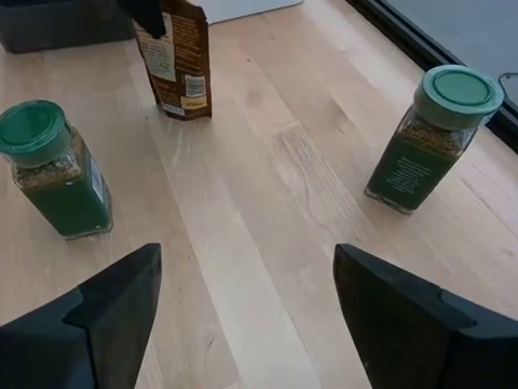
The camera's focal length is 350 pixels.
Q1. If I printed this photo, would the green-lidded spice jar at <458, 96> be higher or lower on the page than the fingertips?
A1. higher

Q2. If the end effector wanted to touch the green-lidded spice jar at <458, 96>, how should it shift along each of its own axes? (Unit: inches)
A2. 5.2 right, 1.5 up, 4.5 forward

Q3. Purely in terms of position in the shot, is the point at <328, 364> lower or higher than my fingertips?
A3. lower

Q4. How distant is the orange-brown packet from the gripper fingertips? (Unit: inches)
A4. 9.3

